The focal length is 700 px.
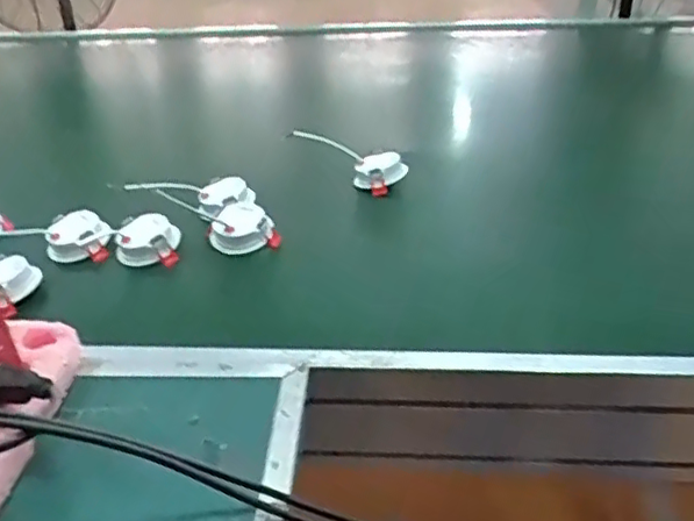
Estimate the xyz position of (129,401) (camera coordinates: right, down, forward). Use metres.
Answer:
(-0.178, 0.116, 0.567)

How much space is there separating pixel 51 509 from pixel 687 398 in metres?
0.503

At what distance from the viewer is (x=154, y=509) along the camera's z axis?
0.464 m

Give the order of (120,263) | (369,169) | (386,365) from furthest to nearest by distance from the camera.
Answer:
(369,169), (120,263), (386,365)

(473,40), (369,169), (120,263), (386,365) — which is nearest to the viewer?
(386,365)

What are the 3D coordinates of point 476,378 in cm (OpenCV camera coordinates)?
(11.0, 10.0, 59.7)

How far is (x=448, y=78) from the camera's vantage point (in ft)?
5.742

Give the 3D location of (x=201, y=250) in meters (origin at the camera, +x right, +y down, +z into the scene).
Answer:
(-0.167, -0.011, 0.796)

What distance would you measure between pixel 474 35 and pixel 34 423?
1431 millimetres

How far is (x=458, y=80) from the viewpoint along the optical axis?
5.819ft

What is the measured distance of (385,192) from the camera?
0.917 m

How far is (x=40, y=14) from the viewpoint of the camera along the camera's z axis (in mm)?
2061

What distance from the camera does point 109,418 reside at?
1.826 ft

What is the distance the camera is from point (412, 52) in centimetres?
165.5

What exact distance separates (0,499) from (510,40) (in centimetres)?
149.3

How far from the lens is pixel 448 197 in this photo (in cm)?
91.8

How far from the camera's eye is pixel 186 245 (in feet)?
2.604

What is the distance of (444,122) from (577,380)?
4.875 ft

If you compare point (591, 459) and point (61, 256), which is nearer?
point (591, 459)

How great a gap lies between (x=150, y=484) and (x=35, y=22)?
1988mm

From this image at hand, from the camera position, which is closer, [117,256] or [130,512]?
[130,512]

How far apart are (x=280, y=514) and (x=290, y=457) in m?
0.049

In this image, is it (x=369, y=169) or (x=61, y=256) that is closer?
(x=61, y=256)
